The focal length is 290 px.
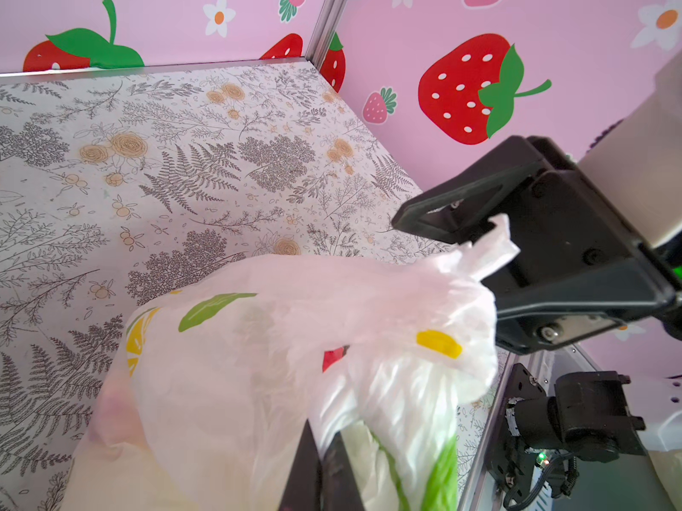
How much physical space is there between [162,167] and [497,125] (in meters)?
0.584

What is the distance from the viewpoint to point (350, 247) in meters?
0.464

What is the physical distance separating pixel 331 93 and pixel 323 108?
0.070m

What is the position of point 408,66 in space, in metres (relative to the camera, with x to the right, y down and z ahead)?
(0.139, -0.368, 0.627)

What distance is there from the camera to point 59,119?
1.074 ft

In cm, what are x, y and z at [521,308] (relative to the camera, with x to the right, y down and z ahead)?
(7.4, 2.1, 12.2)

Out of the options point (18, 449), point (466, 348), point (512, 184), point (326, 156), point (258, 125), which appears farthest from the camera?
point (326, 156)

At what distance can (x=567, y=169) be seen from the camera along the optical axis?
16.2cm

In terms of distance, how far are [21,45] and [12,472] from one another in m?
0.442

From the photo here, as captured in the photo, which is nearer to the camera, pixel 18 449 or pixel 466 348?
pixel 466 348

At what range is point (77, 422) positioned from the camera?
217mm

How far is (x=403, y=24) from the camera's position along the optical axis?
603 millimetres

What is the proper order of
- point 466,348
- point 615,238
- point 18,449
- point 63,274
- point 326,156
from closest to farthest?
point 466,348 → point 615,238 → point 18,449 → point 63,274 → point 326,156

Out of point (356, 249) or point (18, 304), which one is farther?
point (356, 249)

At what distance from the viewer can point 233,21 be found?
0.518m

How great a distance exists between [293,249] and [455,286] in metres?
0.330

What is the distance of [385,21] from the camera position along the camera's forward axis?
24.36 inches

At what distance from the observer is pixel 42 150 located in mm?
302

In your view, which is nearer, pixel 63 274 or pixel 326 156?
pixel 63 274

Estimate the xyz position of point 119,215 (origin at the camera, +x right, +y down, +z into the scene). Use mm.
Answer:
(-252, -42, 310)

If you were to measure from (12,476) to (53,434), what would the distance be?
0.098ft

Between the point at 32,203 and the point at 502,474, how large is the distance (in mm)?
637

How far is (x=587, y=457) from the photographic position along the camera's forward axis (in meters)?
0.361
